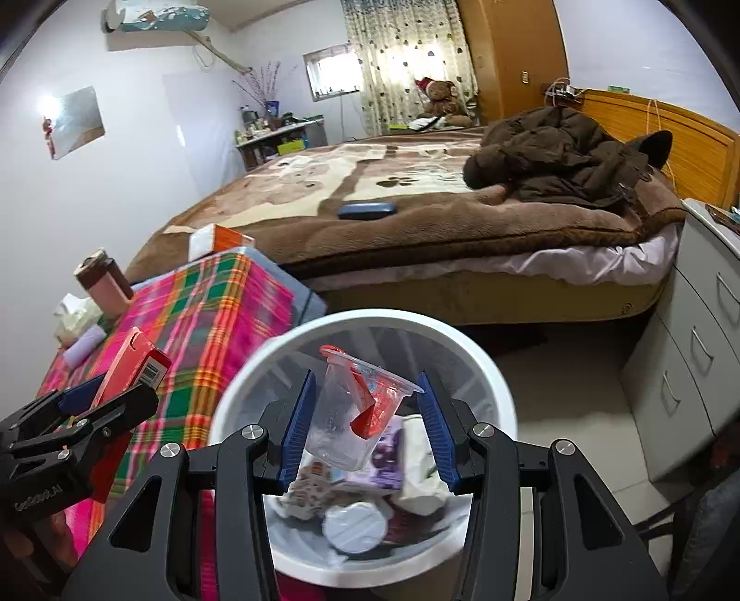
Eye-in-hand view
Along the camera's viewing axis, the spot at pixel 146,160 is 4 feet out.
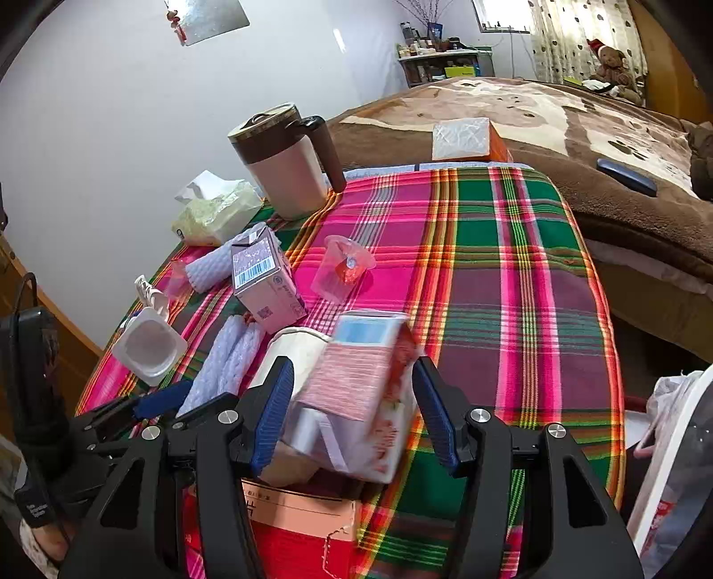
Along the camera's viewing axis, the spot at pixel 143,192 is 3 feet out.
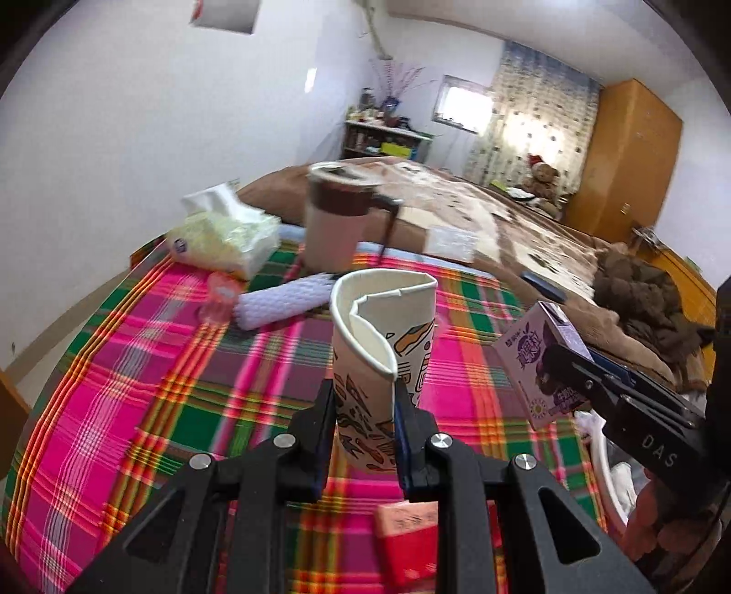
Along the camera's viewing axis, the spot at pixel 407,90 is 6 feet out.
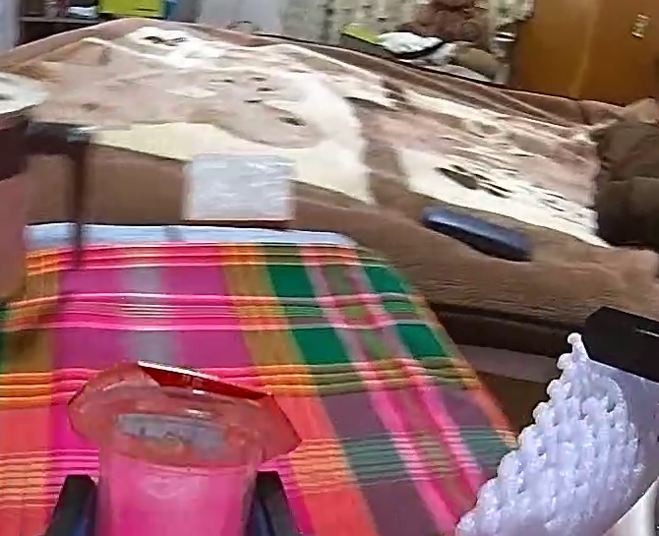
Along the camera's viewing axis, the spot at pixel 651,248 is 3 feet out.
